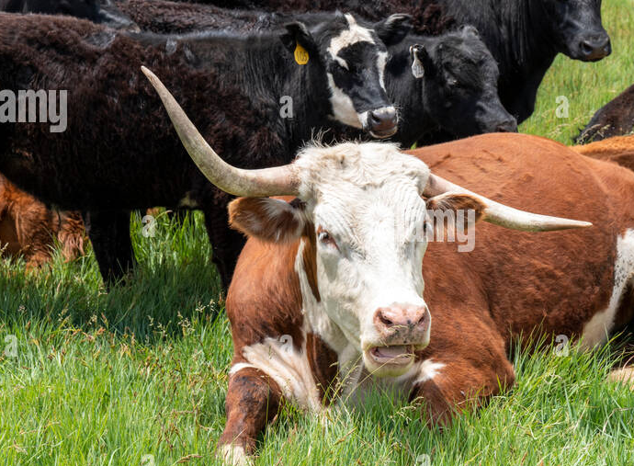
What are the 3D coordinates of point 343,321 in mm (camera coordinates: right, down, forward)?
(91, 308, 7700)

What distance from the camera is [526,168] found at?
997cm

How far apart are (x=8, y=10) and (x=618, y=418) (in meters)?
8.11

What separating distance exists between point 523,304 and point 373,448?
222cm

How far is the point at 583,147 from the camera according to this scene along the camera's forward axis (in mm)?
12599

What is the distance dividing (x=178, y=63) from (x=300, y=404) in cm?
341

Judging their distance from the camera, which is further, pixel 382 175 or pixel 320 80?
pixel 320 80

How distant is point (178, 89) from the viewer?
1097 centimetres

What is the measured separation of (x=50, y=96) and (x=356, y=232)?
3.63 metres

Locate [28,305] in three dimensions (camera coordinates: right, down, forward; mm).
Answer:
(-1384, 350, 10694)

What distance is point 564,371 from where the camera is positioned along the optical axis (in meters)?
8.73

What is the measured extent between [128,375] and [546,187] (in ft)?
7.59

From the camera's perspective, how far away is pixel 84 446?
24.0 feet

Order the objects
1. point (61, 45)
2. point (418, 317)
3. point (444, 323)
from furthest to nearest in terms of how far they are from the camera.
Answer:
1. point (61, 45)
2. point (444, 323)
3. point (418, 317)

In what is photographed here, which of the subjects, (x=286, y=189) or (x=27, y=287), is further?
(x=27, y=287)

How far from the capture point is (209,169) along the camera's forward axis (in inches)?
296

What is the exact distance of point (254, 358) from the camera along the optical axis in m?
8.26

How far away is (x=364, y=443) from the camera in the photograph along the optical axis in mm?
7307

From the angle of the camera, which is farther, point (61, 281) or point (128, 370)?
point (61, 281)

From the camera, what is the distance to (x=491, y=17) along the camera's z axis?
17.6 metres

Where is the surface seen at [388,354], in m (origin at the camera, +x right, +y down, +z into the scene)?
(0.23, 0.39, 7.06)

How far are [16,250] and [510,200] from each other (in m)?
4.36

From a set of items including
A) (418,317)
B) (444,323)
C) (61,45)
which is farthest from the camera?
(61,45)
